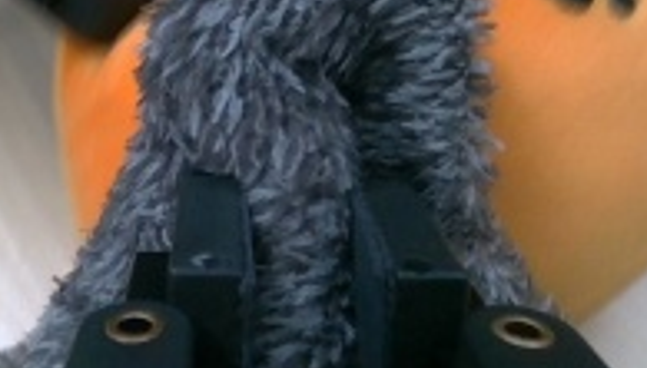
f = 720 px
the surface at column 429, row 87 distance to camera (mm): 91
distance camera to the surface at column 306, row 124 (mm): 87
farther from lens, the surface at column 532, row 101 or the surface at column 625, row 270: surface at column 625, row 270
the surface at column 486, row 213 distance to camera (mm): 96
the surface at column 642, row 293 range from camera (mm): 194
